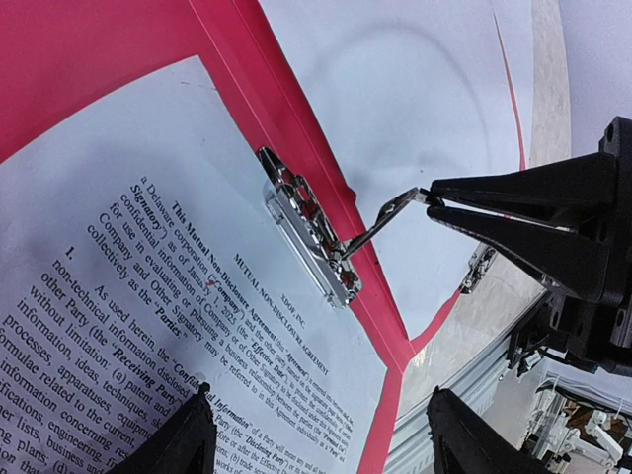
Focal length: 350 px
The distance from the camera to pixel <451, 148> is 23.5cm.
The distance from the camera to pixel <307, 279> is 15.6cm.
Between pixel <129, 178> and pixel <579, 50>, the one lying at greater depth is pixel <579, 50>.
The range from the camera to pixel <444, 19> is 21.5cm.
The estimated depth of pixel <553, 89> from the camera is 38.6cm.
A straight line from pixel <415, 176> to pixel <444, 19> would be 13.0cm long.
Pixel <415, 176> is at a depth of 21.2cm.
